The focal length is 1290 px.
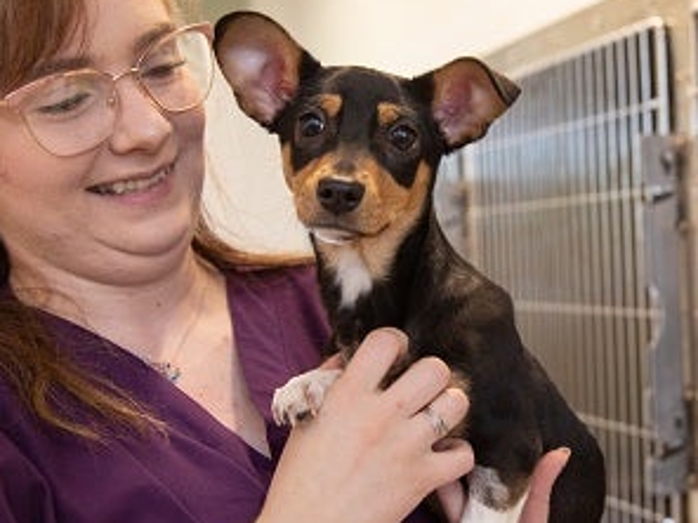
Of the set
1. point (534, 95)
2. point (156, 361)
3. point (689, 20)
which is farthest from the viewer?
point (534, 95)

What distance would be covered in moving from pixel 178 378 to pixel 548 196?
1.30 meters

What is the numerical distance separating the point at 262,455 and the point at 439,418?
20cm

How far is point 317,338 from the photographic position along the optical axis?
4.21 ft

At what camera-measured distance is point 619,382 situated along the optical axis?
2062 mm

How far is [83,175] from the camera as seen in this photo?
1079 millimetres

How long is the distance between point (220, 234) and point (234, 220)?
13 centimetres

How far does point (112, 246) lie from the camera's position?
3.65 feet

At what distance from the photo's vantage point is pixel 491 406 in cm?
105

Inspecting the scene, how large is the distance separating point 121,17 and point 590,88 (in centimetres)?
120

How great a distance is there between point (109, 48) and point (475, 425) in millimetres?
427

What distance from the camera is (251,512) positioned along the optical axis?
1.06 m

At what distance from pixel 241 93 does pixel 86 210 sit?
6.3 inches

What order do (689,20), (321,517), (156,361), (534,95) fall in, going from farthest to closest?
(534,95) → (689,20) → (156,361) → (321,517)

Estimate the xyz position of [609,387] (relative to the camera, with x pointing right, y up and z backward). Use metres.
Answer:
(0.43, -0.21, -2.10)

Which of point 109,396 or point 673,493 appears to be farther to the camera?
point 673,493

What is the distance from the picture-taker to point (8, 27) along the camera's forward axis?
106 cm

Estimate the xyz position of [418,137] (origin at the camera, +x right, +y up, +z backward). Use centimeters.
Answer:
(6, 10, -104)

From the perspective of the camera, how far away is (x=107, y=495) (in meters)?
1.01

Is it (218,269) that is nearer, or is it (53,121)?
(53,121)

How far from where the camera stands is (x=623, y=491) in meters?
2.06

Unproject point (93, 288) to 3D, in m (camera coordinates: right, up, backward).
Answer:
(-0.22, -0.02, -1.18)

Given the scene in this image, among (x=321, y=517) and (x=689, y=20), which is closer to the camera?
(x=321, y=517)
